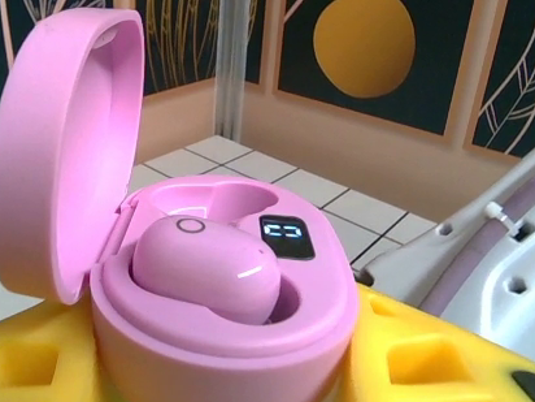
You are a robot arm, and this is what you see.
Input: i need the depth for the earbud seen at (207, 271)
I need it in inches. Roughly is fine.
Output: The camera is 3 inches from the earbud seen at (207, 271).
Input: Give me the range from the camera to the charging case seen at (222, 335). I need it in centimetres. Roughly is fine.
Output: Somewhere near 6 centimetres.
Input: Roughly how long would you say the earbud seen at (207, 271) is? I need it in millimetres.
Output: Best guess, 21 millimetres.
